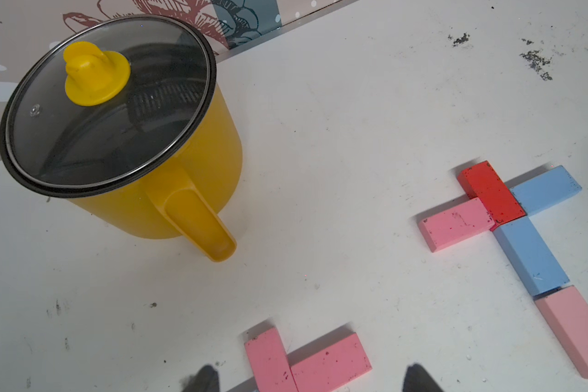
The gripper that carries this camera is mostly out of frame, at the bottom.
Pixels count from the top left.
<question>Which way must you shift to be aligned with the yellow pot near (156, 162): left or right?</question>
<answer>Left, I think.</answer>
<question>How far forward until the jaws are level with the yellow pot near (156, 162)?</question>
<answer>5.5 inches in the pointing direction.</answer>
